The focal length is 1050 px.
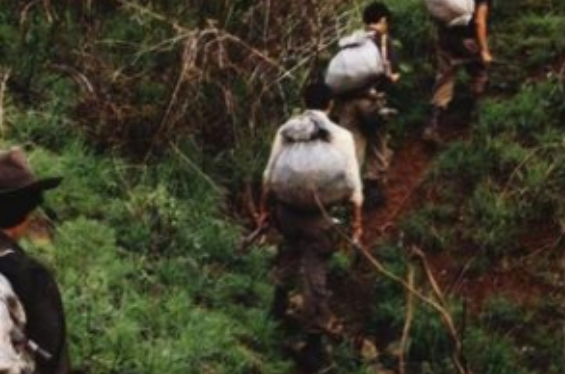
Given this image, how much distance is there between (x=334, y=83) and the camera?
7441 mm

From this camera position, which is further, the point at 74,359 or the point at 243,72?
the point at 243,72

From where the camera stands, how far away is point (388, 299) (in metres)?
6.97

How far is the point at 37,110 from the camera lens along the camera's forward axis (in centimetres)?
775

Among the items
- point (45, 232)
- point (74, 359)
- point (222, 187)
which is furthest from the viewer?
point (222, 187)

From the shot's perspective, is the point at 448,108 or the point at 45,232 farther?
the point at 448,108

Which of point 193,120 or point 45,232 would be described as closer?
point 45,232

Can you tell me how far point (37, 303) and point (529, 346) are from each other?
3963mm

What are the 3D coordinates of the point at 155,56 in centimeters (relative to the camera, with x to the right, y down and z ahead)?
(-103, -105, 843)

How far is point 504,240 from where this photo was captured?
7.32 metres

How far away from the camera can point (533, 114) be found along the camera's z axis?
8245 millimetres

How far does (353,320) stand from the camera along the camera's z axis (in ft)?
22.6

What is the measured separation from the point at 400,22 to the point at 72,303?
15.4 ft

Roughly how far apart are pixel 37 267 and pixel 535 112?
564cm

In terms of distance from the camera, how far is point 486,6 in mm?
8379

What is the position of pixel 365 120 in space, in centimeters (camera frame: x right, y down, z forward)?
(61, -49, 769)

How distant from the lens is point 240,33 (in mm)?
8493

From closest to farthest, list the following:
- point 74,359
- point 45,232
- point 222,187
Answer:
point 74,359 → point 45,232 → point 222,187

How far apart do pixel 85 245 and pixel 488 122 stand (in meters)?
3.53

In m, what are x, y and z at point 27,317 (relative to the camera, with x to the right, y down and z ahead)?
(-0.81, 0.41, 3.36)

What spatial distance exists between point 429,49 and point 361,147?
73.3 inches

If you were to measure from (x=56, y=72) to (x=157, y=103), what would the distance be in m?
0.91

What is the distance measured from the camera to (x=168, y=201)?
7092mm
